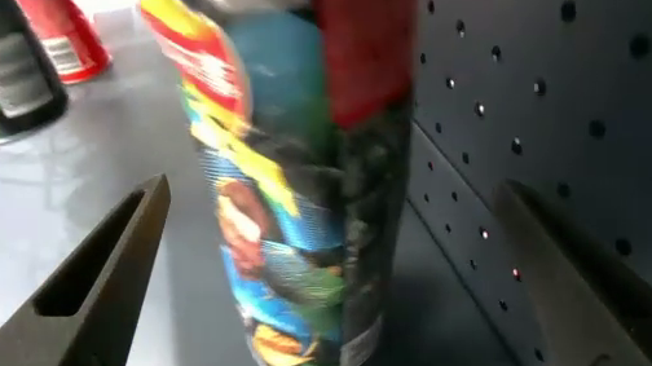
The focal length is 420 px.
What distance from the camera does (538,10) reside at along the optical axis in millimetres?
143

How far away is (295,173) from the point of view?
0.353 ft

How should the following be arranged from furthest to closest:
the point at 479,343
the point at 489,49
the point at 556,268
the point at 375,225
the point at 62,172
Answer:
the point at 62,172
the point at 479,343
the point at 489,49
the point at 375,225
the point at 556,268

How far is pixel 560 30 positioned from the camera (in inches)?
5.35

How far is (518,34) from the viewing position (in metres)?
0.156

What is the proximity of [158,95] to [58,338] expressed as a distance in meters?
0.384

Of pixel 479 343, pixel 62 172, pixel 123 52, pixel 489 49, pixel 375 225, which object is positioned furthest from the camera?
pixel 123 52

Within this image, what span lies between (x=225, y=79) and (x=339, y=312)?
9.1 centimetres

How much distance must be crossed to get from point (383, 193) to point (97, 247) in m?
0.074

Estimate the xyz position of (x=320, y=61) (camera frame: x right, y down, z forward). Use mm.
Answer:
(-1, -25, 90)

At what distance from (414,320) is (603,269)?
151 mm

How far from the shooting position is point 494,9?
166 millimetres

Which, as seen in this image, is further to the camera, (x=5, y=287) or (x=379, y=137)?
(x=5, y=287)

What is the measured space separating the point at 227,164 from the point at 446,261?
0.179m

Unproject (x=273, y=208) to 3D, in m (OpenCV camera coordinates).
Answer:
(-0.015, 0.007, 0.116)

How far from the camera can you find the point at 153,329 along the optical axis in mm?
234

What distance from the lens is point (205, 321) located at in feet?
0.781

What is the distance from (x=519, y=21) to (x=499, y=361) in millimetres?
153

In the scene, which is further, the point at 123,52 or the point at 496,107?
the point at 123,52

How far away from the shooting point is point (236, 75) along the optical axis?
91 mm

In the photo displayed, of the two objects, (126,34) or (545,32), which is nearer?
(545,32)

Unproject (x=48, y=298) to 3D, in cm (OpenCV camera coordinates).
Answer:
(-5.2, 2.2, 7.7)

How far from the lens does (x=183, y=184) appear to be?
1.045 feet
